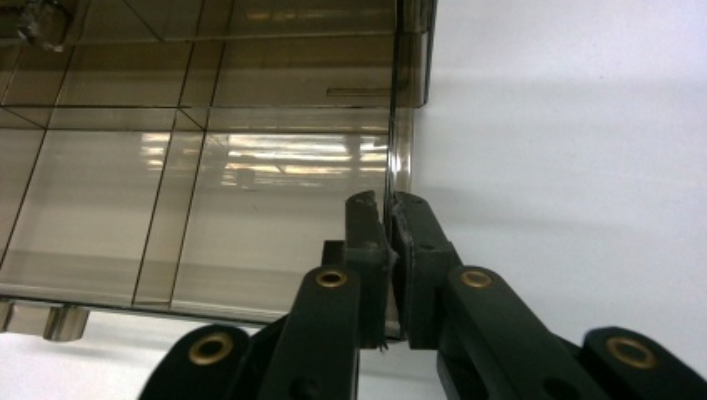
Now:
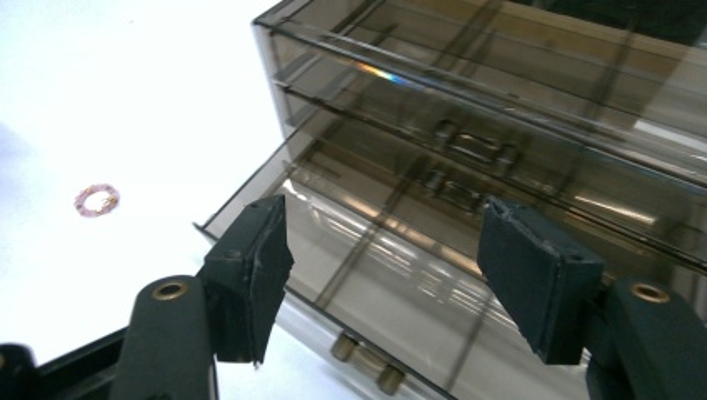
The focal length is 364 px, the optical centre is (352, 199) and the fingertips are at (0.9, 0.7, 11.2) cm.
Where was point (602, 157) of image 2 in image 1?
out of view
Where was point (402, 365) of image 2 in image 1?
[67, 303]
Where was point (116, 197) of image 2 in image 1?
out of view
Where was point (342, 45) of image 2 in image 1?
out of view
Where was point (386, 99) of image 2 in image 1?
out of view
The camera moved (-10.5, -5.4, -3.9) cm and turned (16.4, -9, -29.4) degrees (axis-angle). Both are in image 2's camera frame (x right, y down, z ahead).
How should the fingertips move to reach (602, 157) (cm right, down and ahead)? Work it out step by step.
Same point in image 1: out of view, so can't triangulate
Estimated depth ≈ 12.0 cm
Right of the camera = (x - centre x) × depth / focal length = (602 - 352) × 12.0 / 364 = 8.2 cm
Down from the camera = (y - centre y) × depth / focal length = (157 - 199) × 12.0 / 364 = -1.4 cm
From the fingertips = (right, down, depth) - fingertips = (8.2, -1.4, 12.0) - (0.9, 0.7, 11.2) = (7.3, -2.1, 0.8) cm
If I closed now, would that point be between the fingertips? no
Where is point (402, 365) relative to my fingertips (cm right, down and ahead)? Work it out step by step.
Same point in image 1: (67, 303)
Lens distortion: small
With the camera's turn undone = (67, 303) rotated by (-16.4, 9, 29.4) degrees = (96, 263)
Disparity in x = 96 - 402 = -306 px
Pixels from centre = 96 - 352 = -256 px
Depth = (focal length × move right - pixels from centre × move ahead) / disparity = (364 × (-10.5) - (-256) × (-3.9)) / (-306) = (-3822 - 998.4) / (-306) = -4820.4 / (-306) = 15.8 cm
Right of the camera = (x - centre x) × depth / focal length = (402 - 352) × 15.8 / 364 = 2.2 cm
Down from the camera = (y - centre y) × depth / focal length = (365 - 199) × 15.8 / 364 = 7.2 cm
From the fingertips = (right, down, depth) - fingertips = (2.2, 7.2, 15.8) - (0.9, 0.7, 11.2) = (1.3, 6.5, 4.6) cm
If I closed now, would that point be between the fingertips? no
